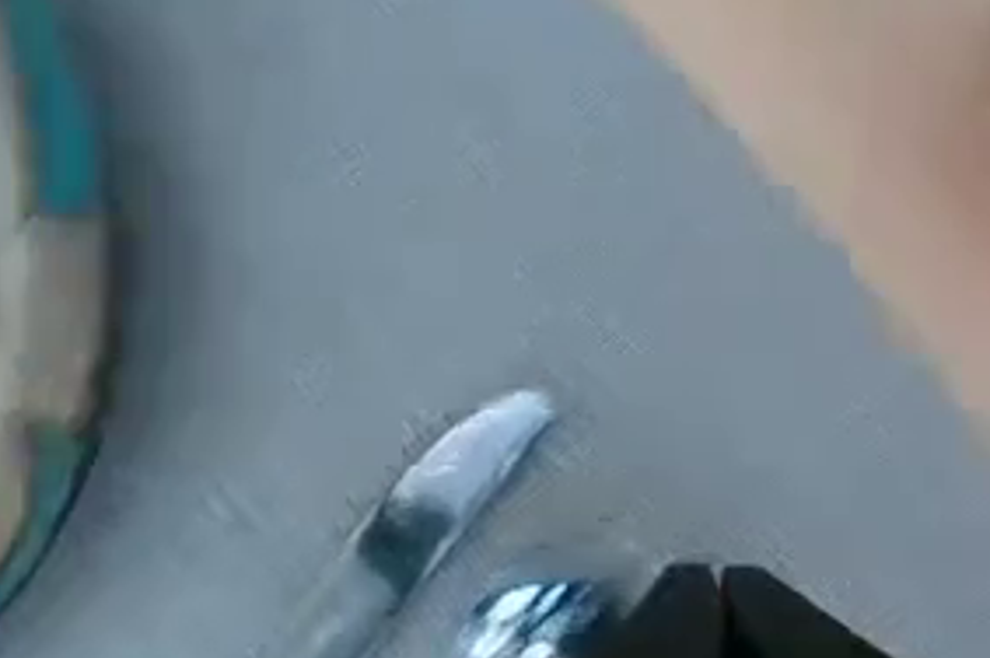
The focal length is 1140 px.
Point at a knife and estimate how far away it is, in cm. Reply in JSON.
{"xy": [453, 481], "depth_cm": 24.1}
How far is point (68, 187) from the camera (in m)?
0.258
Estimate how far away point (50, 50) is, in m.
0.261
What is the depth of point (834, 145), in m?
0.233
